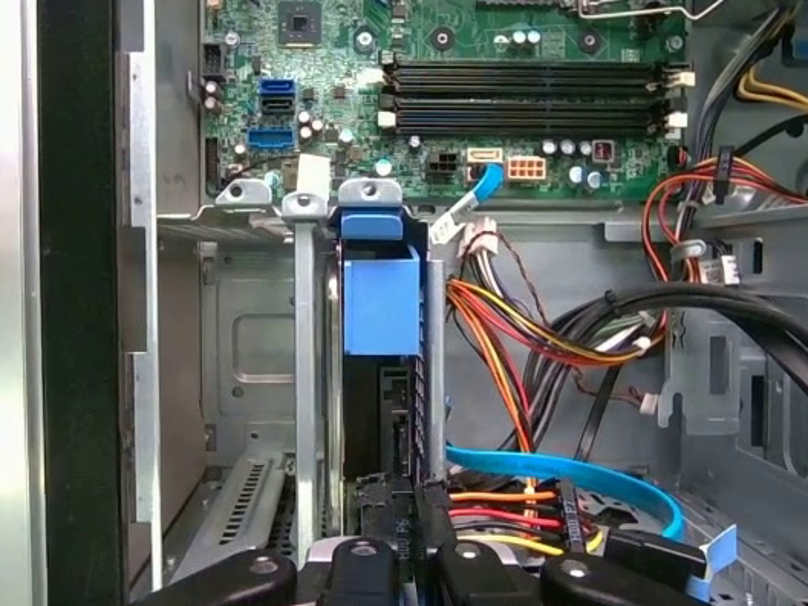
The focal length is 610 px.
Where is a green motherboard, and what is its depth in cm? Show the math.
Pixel: (368, 28)
Opposite edges: (205, 53), (684, 53)
Apparent size = 684 - 205 = 479 px
Actual size: about 24.8 cm
Distance = focal length * actual size / apparent size = 610 * 24.8 / 479 = 31.6 cm
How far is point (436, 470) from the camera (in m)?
0.18
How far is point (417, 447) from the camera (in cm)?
17.7
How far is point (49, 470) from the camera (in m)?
0.15
